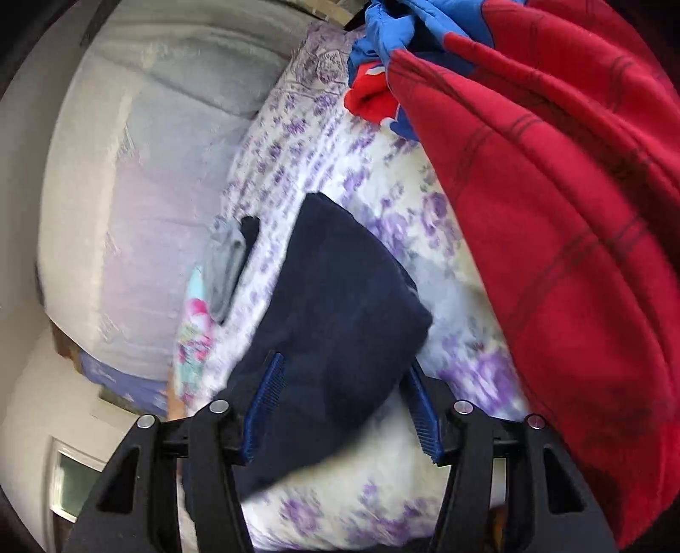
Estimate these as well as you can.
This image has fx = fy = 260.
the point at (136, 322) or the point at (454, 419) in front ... the point at (454, 419)
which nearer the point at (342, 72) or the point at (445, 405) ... the point at (445, 405)
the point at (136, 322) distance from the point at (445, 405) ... 144.2cm
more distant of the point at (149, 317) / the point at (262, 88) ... the point at (149, 317)
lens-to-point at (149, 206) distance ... 79.3cm
